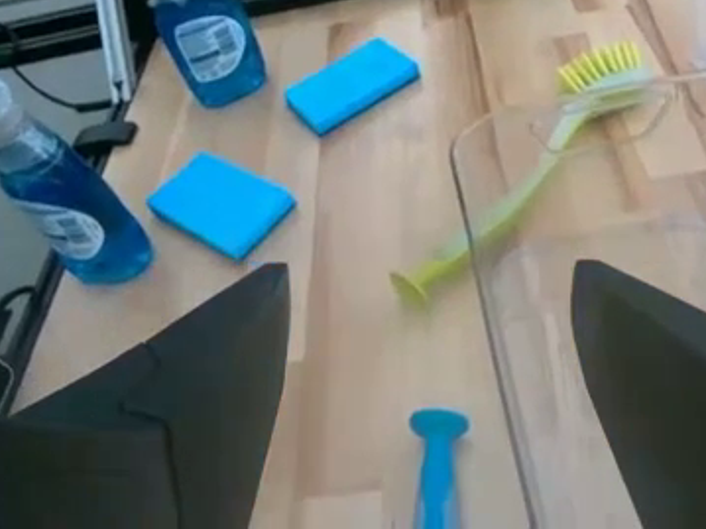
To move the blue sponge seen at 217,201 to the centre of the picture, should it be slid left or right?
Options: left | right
right
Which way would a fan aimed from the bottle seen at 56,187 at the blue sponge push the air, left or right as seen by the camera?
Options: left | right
right
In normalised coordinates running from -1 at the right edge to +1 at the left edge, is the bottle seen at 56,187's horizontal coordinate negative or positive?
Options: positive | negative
positive
